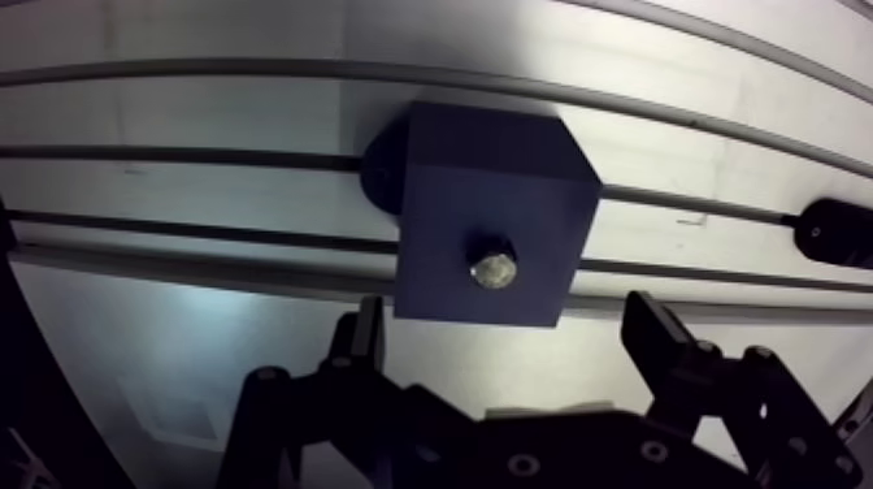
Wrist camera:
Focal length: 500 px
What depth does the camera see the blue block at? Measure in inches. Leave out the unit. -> 7.3
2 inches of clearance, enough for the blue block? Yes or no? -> no
